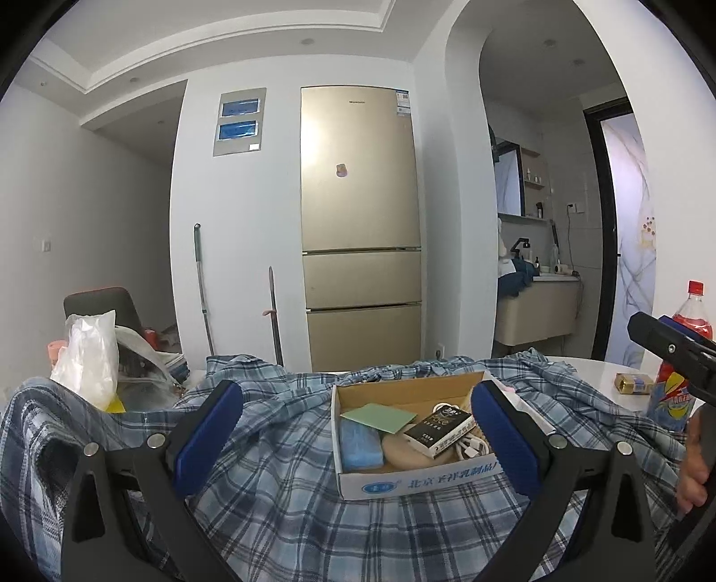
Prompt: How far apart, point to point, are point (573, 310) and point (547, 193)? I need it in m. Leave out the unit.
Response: 1.01

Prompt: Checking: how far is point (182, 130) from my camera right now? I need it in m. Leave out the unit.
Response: 1.32

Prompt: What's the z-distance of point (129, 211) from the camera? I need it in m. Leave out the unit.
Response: 2.15

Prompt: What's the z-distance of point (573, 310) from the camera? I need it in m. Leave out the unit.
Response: 1.48

